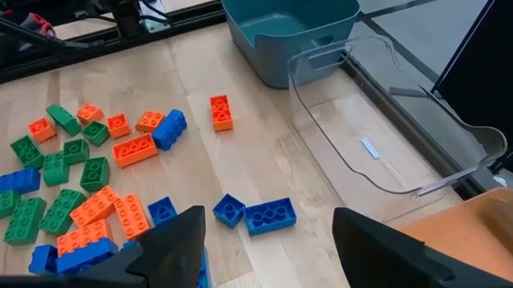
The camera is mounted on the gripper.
**Question:** Tell me if the green block at pixel x=21, y=233 is wider than 8cm.
**Answer:** no

**Question:** Is the blue block at pixel x=271, y=215 small enough across to fit a 6cm opening?
**Answer:** yes

**Question:** Tell me the actual length of the orange block at pixel x=135, y=149. Measure in centimetres. A rough figure will do. Just the number.
**Answer:** 6

**Question:** Tell me how far it is between the green block at pixel x=21, y=233 and the blue block at pixel x=271, y=215. Measure in centimetres. A rough figure will do. Just the number.
**Answer:** 33

